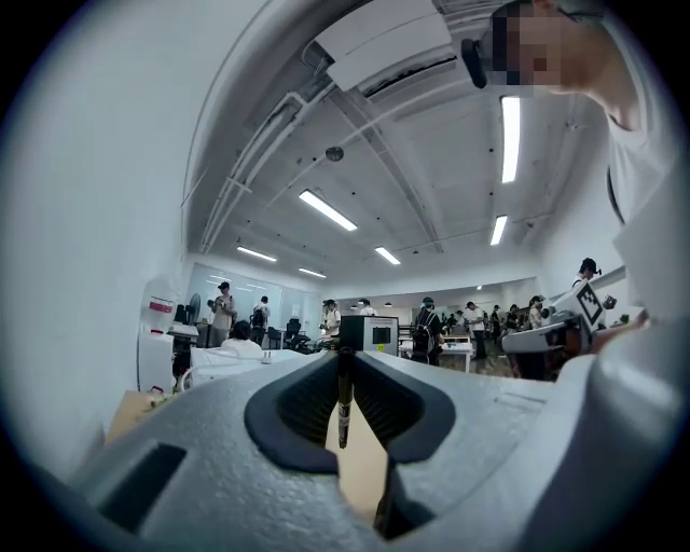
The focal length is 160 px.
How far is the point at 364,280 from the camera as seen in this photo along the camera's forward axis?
20.519 feet

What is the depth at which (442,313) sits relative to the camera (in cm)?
506.8

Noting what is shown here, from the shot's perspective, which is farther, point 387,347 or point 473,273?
point 473,273

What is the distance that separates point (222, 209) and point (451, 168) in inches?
159.68

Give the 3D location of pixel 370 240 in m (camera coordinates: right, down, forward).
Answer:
(0.838, -1.039, 5.186)

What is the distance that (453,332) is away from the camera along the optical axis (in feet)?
15.680

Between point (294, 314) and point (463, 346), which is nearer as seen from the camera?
point (463, 346)

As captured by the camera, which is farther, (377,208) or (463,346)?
(377,208)

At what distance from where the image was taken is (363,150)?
225.4 centimetres

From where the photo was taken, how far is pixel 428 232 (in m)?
4.057

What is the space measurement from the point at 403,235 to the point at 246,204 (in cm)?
448.4

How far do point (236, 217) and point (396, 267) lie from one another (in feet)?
18.177

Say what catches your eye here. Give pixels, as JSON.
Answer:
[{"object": "pen", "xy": [343, 408]}]

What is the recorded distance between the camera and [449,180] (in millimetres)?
2438

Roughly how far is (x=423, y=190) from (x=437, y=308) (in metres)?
4.115

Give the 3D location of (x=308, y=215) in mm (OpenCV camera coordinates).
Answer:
(-933, -1518, 4081)

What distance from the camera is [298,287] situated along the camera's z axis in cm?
605.7

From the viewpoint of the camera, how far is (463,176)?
2.267 metres
